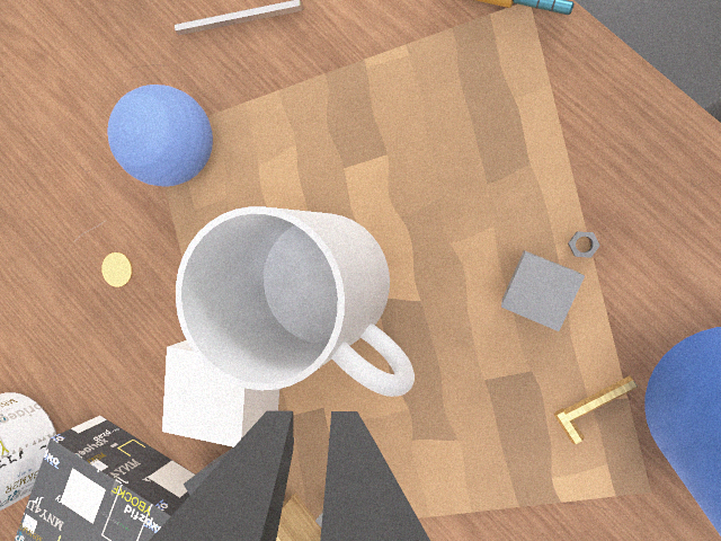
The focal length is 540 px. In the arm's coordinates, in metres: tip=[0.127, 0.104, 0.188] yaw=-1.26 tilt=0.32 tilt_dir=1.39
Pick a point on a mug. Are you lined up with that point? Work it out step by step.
Mug: at (287, 299)
Going straight down, the gripper lands at: (416, 322)
Gap right in the image: about -0.078 m
Gap up in the image: about 0.010 m
Image right, in the arm's axes = (cos(yaw), sin(yaw)) = (cos(-1.26), sin(-1.26)) = (0.306, -0.952)
Image up, in the arm's axes = (-sin(yaw), cos(yaw)) = (0.952, 0.306)
Move = gap right * image right + gap up * image up = -0.078 * (0.306, -0.952) + 0.010 * (0.952, 0.306) = (-0.014, 0.077) m
Target = tip + move = (0.127, 0.104) + (-0.014, 0.077) = (0.113, 0.181) m
Length of the move = sqrt((-0.014)^2 + 0.077^2) = 0.078 m
Lined up (within 0.02 m)? 0.078 >= 0.02, so no
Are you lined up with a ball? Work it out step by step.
Ball: at (160, 135)
Going straight down, the gripper lands at: (416, 322)
Gap right in the image: about -0.130 m
Gap up in the image: about 0.099 m
Image right, in the arm's axes = (cos(yaw), sin(yaw)) = (cos(-1.26), sin(-1.26)) = (0.306, -0.952)
Image up, in the arm's axes = (-sin(yaw), cos(yaw)) = (0.952, 0.306)
Move = gap right * image right + gap up * image up = -0.130 * (0.306, -0.952) + 0.099 * (0.952, 0.306) = (0.054, 0.154) m
Target = tip + move = (0.127, 0.104) + (0.054, 0.154) = (0.181, 0.258) m
Length of the move = sqrt(0.054^2 + 0.154^2) = 0.163 m
Lined up (within 0.02 m)? 0.163 >= 0.02, so no
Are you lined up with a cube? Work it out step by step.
Cube: at (542, 290)
Going straight down, the gripper lands at: (416, 322)
Gap right in the image: about 0.066 m
Gap up in the image: about 0.024 m
Image right, in the arm's axes = (cos(yaw), sin(yaw)) = (cos(-1.26), sin(-1.26)) = (0.306, -0.952)
Image up, in the arm's axes = (-sin(yaw), cos(yaw)) = (0.952, 0.306)
Move = gap right * image right + gap up * image up = 0.066 * (0.306, -0.952) + 0.024 * (0.952, 0.306) = (0.043, -0.055) m
Target = tip + move = (0.127, 0.104) + (0.043, -0.055) = (0.170, 0.049) m
Length of the move = sqrt(0.043^2 + (-0.055)^2) = 0.070 m
Lined up (within 0.02 m)? 0.070 >= 0.02, so no
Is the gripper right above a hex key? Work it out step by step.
Hex key: at (589, 406)
Going straight down, the gripper lands at: (416, 322)
Gap right in the image: about 0.093 m
Gap up in the image: about -0.038 m
Image right, in the arm's axes = (cos(yaw), sin(yaw)) = (cos(-1.26), sin(-1.26)) = (0.306, -0.952)
Image up, in the arm's axes = (-sin(yaw), cos(yaw)) = (0.952, 0.306)
Move = gap right * image right + gap up * image up = 0.093 * (0.306, -0.952) + (-0.038) * (0.952, 0.306) = (-0.008, -0.100) m
Target = tip + move = (0.127, 0.104) + (-0.008, -0.100) = (0.119, 0.004) m
Length of the move = sqrt((-0.008)^2 + (-0.100)^2) = 0.100 m
Lined up (within 0.02 m)? 0.100 >= 0.02, so no
